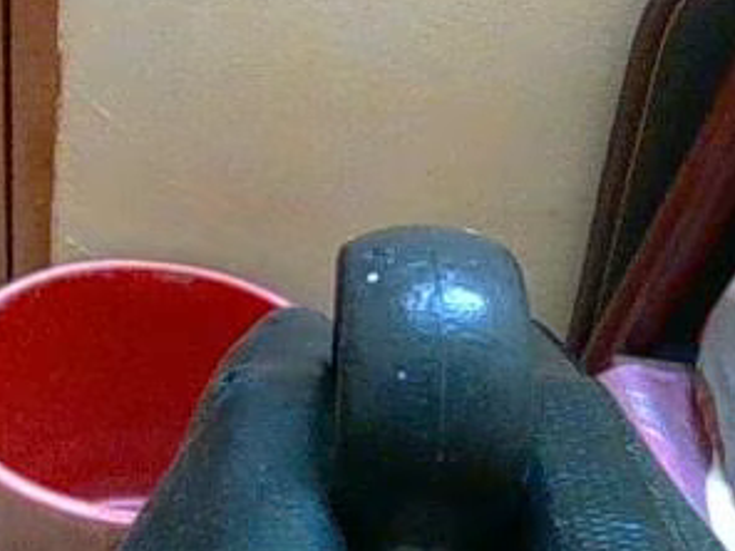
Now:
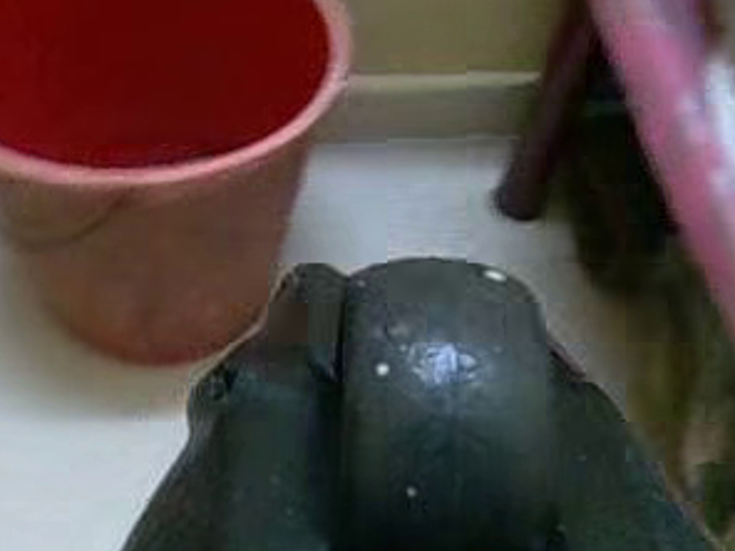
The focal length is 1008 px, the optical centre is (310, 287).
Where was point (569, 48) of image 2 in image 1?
hidden
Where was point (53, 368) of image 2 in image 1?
out of view
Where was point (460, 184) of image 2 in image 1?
out of view
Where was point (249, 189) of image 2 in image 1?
hidden
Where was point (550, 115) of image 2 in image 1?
hidden
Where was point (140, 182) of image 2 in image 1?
hidden
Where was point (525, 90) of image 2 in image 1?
hidden
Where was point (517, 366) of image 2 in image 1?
on the gripper
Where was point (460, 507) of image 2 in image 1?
on the gripper
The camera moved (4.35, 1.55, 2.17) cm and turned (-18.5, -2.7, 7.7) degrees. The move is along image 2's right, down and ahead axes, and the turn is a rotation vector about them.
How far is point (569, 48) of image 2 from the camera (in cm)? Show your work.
In image 1: hidden, so can't triangulate
Depth ≈ 78.6 cm
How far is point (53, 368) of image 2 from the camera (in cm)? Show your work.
In image 1: out of view, so can't triangulate
Depth ≈ 87.5 cm
